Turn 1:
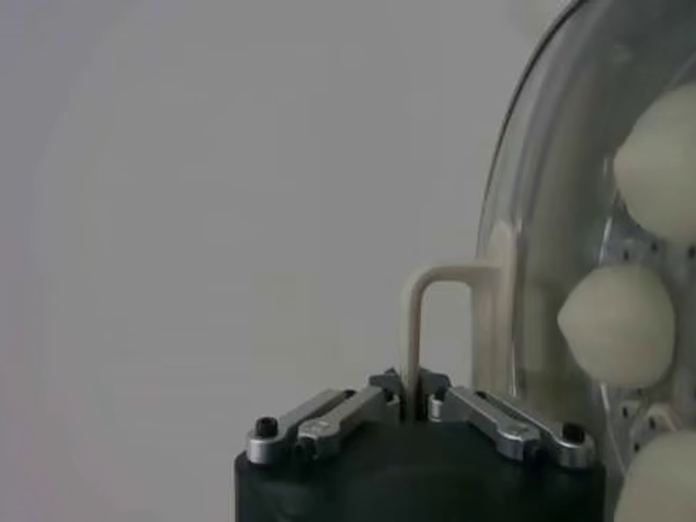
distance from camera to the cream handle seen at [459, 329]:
49 centimeters
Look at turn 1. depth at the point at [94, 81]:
51 centimeters
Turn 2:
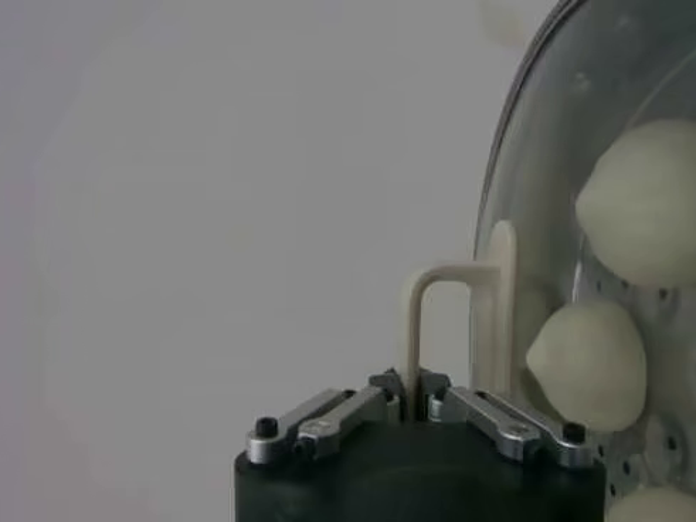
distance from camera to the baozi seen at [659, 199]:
17 centimeters
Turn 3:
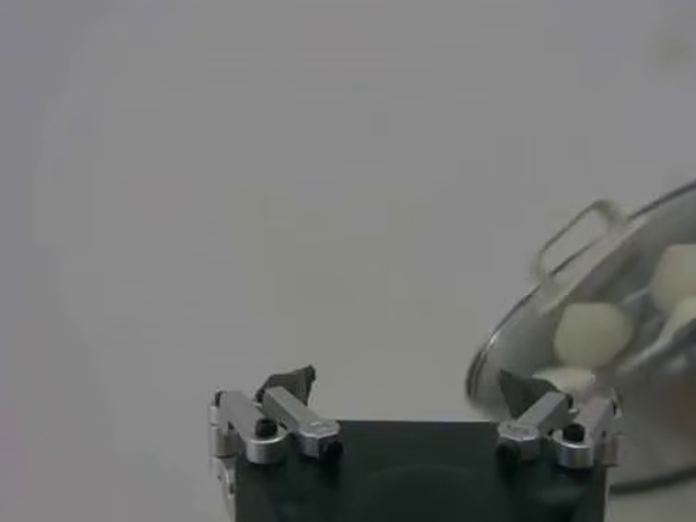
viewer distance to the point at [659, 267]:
43 centimeters
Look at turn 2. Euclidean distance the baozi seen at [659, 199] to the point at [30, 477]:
57 centimeters
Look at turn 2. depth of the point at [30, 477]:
47 centimeters
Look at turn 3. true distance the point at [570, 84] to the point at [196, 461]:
75 centimeters
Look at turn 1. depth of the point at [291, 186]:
50 centimeters
